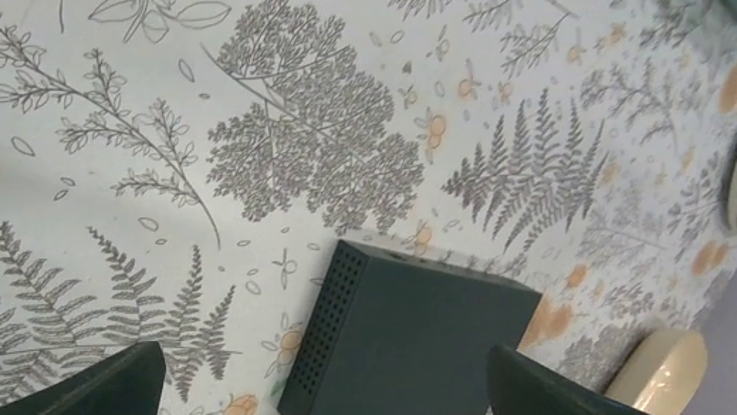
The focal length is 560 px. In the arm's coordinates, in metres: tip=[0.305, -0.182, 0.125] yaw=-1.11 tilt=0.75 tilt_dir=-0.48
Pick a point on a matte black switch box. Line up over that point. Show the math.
Matte black switch box: at (401, 334)
Going straight down, the gripper lands at: (169, 241)
Gap right in the image ~ 0.107 m
Gap up in the image ~ -0.069 m
Image right, in the arm's axes = (cos(yaw), sin(yaw)) = (cos(-1.11), sin(-1.11)) = (0.445, -0.896)
Image up, in the arm's axes = (-sin(yaw), cos(yaw)) = (0.896, 0.445)
Move = gap right * image right + gap up * image up = 0.107 * (0.445, -0.896) + (-0.069) * (0.896, 0.445) = (-0.014, -0.127) m
New position = tip + move = (0.305, -0.182) + (-0.014, -0.127) = (0.291, -0.309) m
Distance to move = sqrt((-0.014)**2 + (-0.127)**2) = 0.128 m
Lined up already (within 0.02 m)? 0.128 >= 0.02, so no
